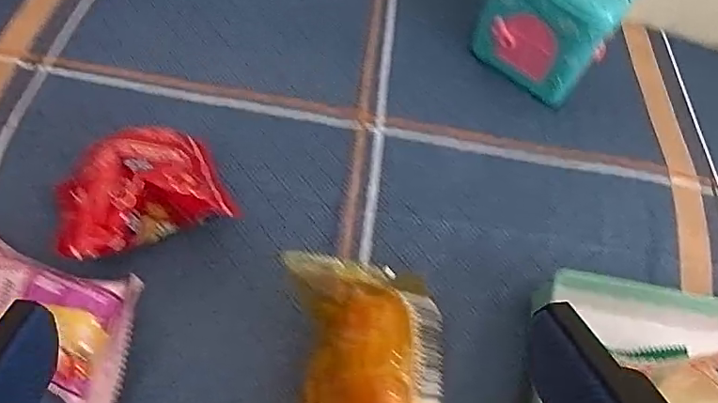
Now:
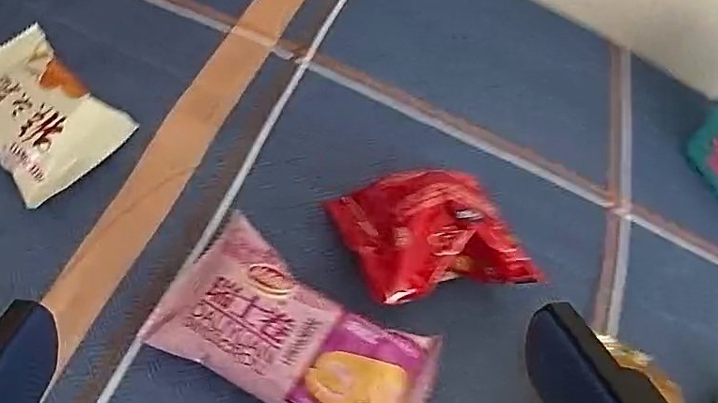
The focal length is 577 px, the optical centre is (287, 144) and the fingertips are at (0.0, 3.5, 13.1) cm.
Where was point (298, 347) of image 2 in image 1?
out of view
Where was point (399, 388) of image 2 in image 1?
[91, 331]
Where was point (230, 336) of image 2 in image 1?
out of view
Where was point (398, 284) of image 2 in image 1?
[82, 238]
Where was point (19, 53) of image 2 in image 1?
out of view
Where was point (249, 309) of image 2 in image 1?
out of view
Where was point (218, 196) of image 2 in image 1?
out of view
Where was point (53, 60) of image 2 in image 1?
out of view
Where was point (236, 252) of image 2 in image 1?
out of view
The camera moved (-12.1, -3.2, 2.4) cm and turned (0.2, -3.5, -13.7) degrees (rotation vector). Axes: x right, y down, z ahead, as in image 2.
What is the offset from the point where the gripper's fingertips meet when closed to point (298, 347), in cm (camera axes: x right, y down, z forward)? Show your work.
In image 1: out of view, so can't triangulate
Depth by eye ~ 19.2 cm
Right of the camera ~ 0.4 cm
Down from the camera ~ 7.1 cm
Offset = (right, down, depth) - fingertips = (0.4, 7.1, 19.2) - (0.0, 3.5, 13.1) = (0.4, 3.6, 6.1) cm
Between the fingers? no
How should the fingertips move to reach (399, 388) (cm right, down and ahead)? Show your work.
In image 1: (91, 331)
Lens distortion: too large to triangulate
Depth by eye ~ 18.9 cm
Right of the camera ~ 4.0 cm
Down from the camera ~ 8.6 cm
Offset = (right, down, depth) - fingertips = (4.0, 8.6, 18.9) - (0.0, 3.5, 13.1) = (4.0, 5.1, 5.8) cm
Between the fingers? no
